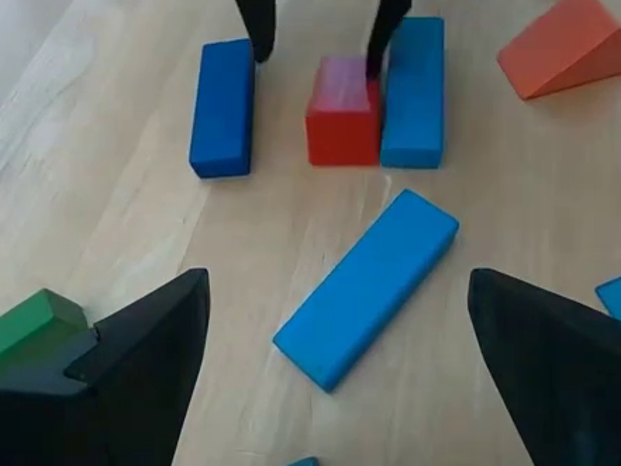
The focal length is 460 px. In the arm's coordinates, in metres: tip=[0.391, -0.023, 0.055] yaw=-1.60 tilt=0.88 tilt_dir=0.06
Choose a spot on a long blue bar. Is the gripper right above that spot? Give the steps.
Long blue bar: at (366, 287)
Where the gripper would land: (340, 347)
Error right in the picture ≈ 0.010 m
Error up in the picture ≈ 0.019 m
Picture right, in the arm's axes = (cos(yaw), sin(yaw)) = (cos(-1.60), sin(-1.60)) = (-0.029, -1.000)
Picture up, in the arm's axes = (-sin(yaw), cos(yaw)) = (1.000, -0.029)
Move = error right * picture right + error up * picture up = 0.010 * (-0.029, -1.000) + 0.019 * (1.000, -0.029) = (0.019, -0.011) m
Target = tip + move = (0.391, -0.023) + (0.019, -0.011) = (0.410, -0.034) m
Distance to move = sqrt(0.019^2 + (-0.011)^2) = 0.022 m
Lined up (within 0.02 m)? 0.022 >= 0.02, so no
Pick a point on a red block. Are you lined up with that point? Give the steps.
Red block: at (344, 109)
Where the gripper would land: (340, 347)
Error right in the picture ≈ 0.006 m
Error up in the picture ≈ 0.089 m
Picture right, in the arm's axes = (cos(yaw), sin(yaw)) = (cos(-1.60), sin(-1.60)) = (-0.029, -1.000)
Picture up, in the arm's axes = (-sin(yaw), cos(yaw)) = (1.000, -0.029)
Move = error right * picture right + error up * picture up = 0.006 * (-0.029, -1.000) + 0.089 * (1.000, -0.029) = (0.089, -0.009) m
Target = tip + move = (0.391, -0.023) + (0.089, -0.009) = (0.480, -0.032) m
Distance to move = sqrt(0.089^2 + (-0.009)^2) = 0.089 m
Lined up (within 0.02 m)? 0.089 >= 0.02, so no
